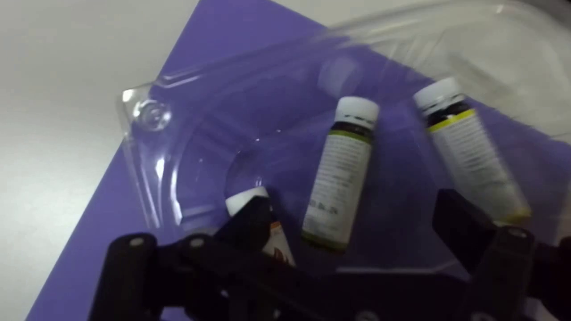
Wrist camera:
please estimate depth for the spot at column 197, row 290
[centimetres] The spot at column 197, row 290 sits about 10.9 centimetres away.
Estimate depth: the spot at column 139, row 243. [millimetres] Close to 104 millimetres.
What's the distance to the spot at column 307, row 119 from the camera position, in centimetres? It's about 19.2 centimetres away.
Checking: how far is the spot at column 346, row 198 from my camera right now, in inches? About 6.3 inches.
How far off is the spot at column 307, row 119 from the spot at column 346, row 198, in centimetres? Straight line: 5.5 centimetres.
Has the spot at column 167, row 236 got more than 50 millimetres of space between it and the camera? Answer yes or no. Yes.
